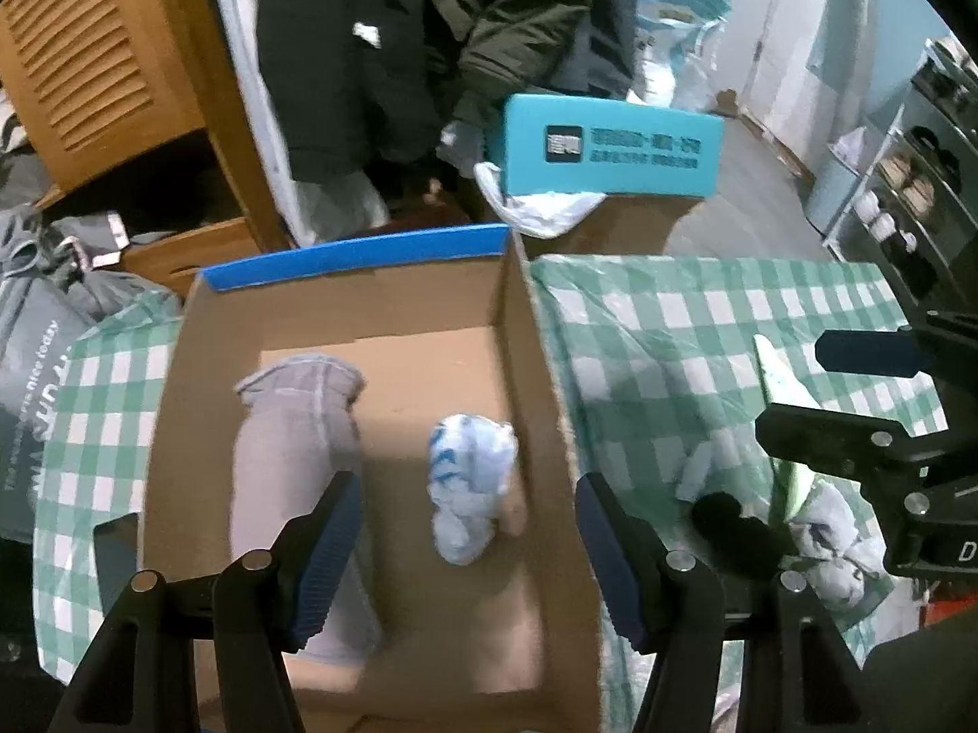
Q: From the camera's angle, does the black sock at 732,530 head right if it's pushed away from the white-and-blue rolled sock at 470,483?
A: Yes
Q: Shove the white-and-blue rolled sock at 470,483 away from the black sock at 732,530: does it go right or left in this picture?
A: Left
